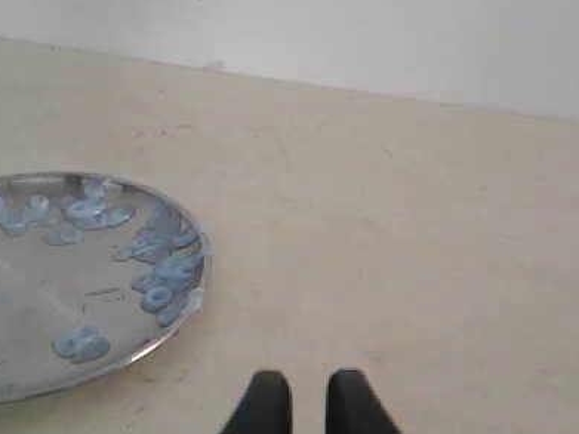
Measured from the camera, the plate near (x=9, y=301) is 41.3 centimeters away.
The distance from the camera to point (x=91, y=379) is 35.9 centimeters.
The z-distance from the camera to point (x=86, y=208) is 48.1 centimeters.
Point (x=566, y=342) is at a depth of 40.8 centimeters.
Looking through the camera, point (x=308, y=286) is about 44.1 centimeters away.
Comparing point (x=243, y=381) with point (x=476, y=292), the object at greater depth is point (x=476, y=292).
